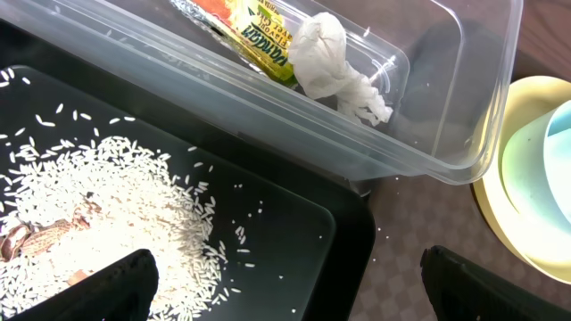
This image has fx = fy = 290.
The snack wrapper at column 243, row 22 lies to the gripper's left.
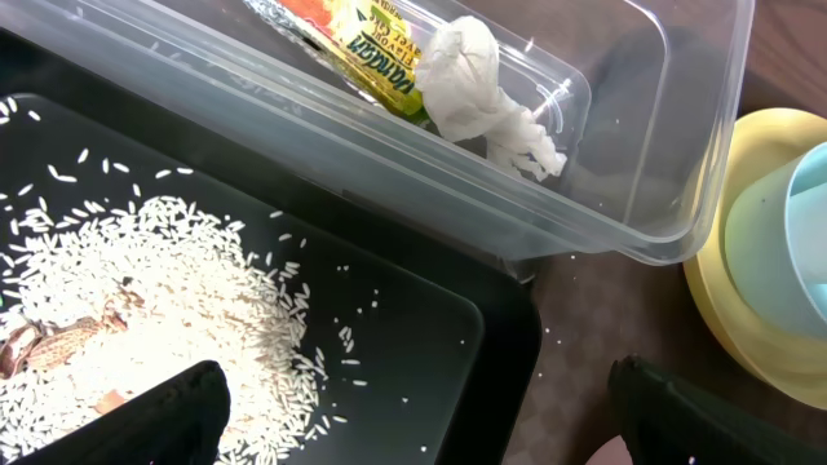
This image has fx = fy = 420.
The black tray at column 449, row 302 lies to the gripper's right.
